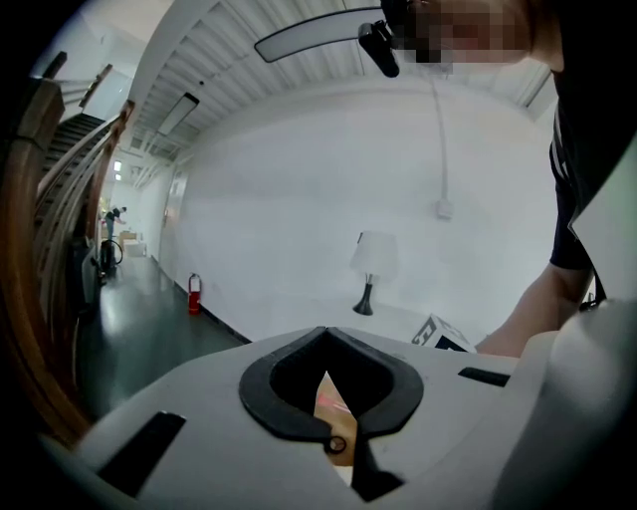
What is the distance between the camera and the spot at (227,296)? 48.8 inches
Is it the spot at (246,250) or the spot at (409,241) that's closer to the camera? the spot at (409,241)
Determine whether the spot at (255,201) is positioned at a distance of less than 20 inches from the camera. no
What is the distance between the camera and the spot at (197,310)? 53.0 inches
